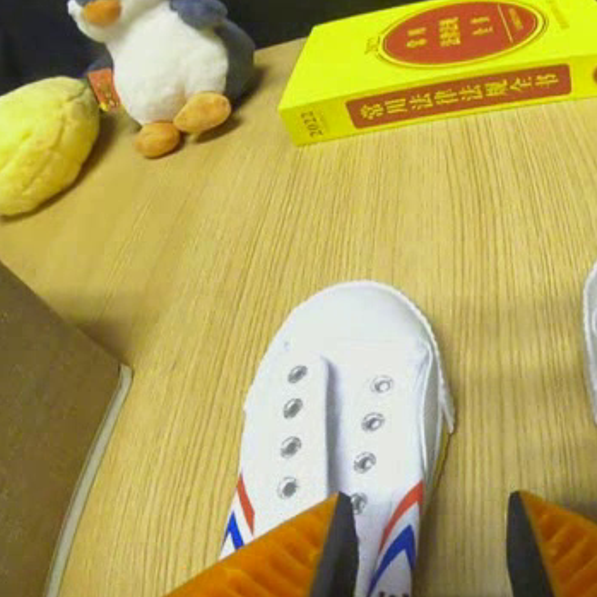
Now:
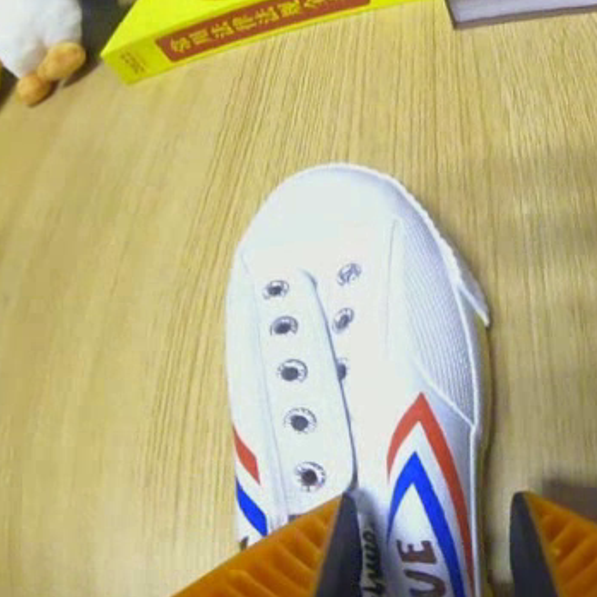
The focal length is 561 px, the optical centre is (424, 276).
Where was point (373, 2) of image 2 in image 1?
[575, 92]
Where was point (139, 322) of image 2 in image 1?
hidden
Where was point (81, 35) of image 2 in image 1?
[225, 87]
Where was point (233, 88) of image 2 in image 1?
[446, 159]
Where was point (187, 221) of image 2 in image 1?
[444, 287]
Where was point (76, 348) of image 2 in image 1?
hidden
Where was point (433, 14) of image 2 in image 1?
out of view
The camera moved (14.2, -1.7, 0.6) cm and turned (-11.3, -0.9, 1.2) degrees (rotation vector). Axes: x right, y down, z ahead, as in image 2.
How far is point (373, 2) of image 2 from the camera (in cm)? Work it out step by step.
Match in image 1: (575, 92)
Lens distortion: too large to triangulate
Estimated depth ≈ 33.0 cm
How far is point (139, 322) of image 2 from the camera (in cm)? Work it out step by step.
Match in image 1: hidden, so can't triangulate
Estimated depth ≈ 25.7 cm
